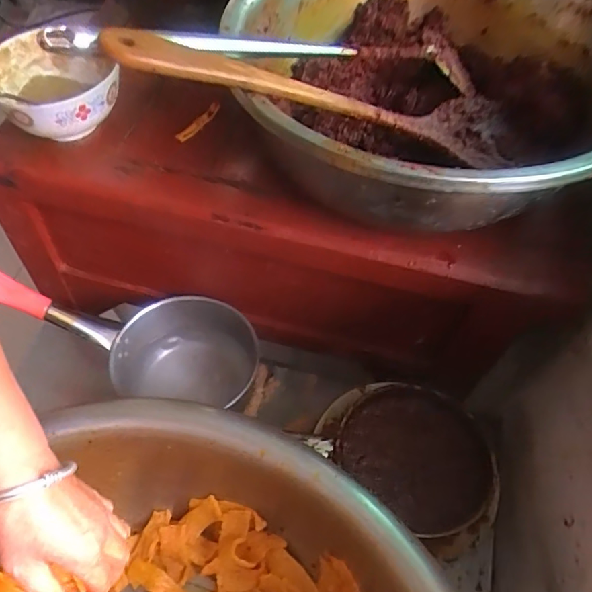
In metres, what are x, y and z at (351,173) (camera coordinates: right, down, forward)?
(0.035, -0.081, 0.356)

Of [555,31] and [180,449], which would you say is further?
[555,31]

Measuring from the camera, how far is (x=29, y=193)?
20.27 inches

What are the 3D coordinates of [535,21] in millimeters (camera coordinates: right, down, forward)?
(226, -263, 548)

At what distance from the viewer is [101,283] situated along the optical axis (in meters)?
0.628

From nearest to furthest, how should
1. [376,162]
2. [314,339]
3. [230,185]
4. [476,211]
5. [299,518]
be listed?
1. [376,162]
2. [476,211]
3. [299,518]
4. [230,185]
5. [314,339]

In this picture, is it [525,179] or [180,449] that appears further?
[180,449]

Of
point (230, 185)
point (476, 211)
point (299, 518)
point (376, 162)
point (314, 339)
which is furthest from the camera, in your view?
point (314, 339)

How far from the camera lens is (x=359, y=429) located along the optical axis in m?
0.546

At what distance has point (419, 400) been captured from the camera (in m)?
0.548

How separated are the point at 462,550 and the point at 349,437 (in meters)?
0.158

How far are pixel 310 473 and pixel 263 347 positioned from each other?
0.254 metres

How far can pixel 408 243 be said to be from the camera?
1.501 ft

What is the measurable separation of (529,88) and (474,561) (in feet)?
1.515

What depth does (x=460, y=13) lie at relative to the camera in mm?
582

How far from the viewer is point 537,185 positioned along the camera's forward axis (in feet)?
1.153

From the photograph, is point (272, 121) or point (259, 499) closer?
point (272, 121)

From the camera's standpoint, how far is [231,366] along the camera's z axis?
0.641 metres

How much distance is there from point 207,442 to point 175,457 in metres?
0.049

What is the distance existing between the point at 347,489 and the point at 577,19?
473mm

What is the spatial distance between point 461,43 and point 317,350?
379 millimetres

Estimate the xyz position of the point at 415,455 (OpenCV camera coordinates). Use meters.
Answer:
(0.120, 0.167, 0.525)

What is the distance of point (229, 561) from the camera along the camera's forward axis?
46.5 cm
